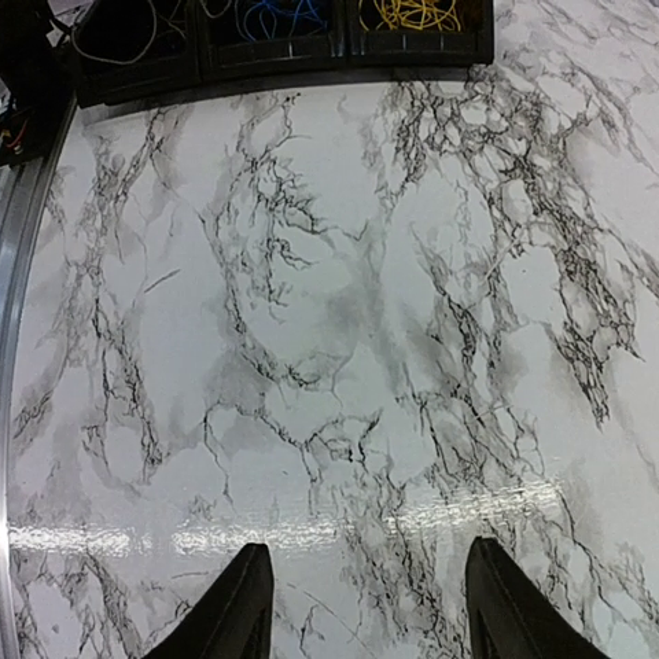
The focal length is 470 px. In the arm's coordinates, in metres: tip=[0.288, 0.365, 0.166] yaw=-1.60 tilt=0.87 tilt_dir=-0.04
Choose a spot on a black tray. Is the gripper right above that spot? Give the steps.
Black tray: pixel (229, 58)
Spot straight below the gripper: (366, 541)
Gap right in the picture ≈ -0.105 m
Gap up in the picture ≈ 0.345 m
Picture right, in the arm's axes = (cos(yaw), sin(yaw)) = (cos(-1.60), sin(-1.60)) = (-0.029, -1.000)
Picture up, in the arm's axes = (-sin(yaw), cos(yaw)) = (1.000, -0.029)
Move = gap right · picture right + gap up · picture up = -0.105 · (-0.029, -1.000) + 0.345 · (1.000, -0.029) = (0.348, 0.095) m
Target = tip + move = (0.288, 0.365) + (0.348, 0.095) = (0.636, 0.460) m
Distance to move = √(0.348² + 0.095²) = 0.361 m
Lined up (within 0.02 m)? 0.361 ≥ 0.02, so no
